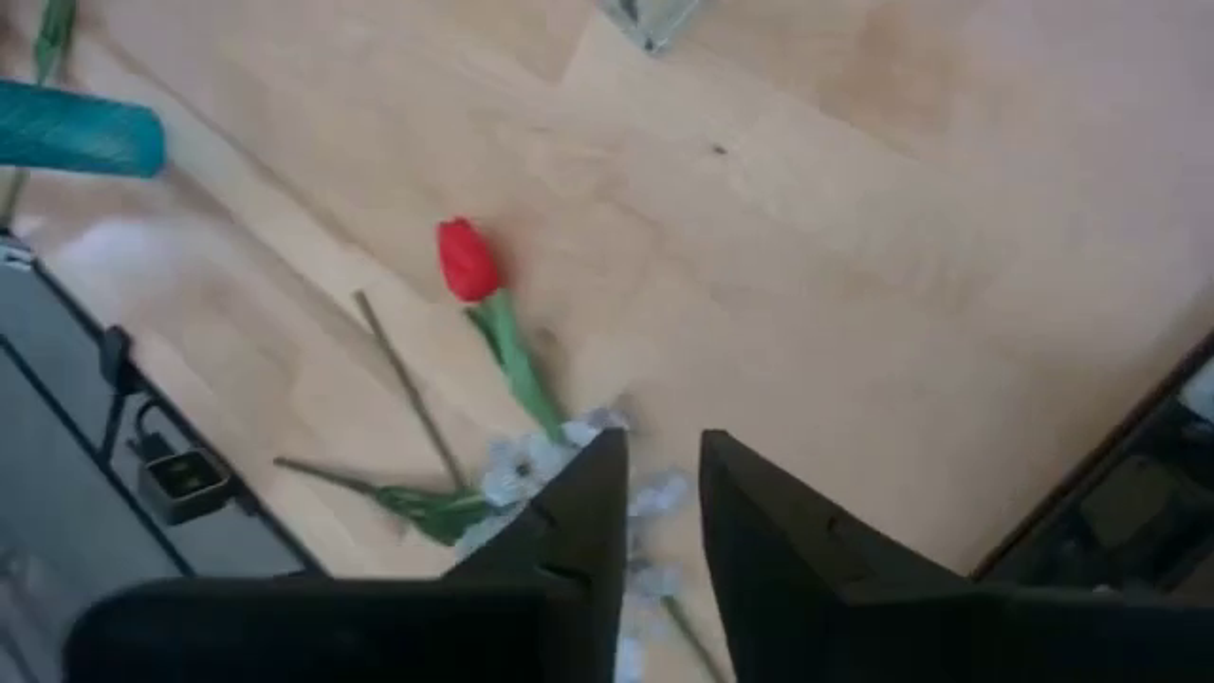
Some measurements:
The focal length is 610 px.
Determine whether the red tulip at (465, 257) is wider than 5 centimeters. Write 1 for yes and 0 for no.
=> 0
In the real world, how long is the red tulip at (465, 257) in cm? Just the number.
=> 4.5
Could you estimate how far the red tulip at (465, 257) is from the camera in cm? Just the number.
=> 31.6
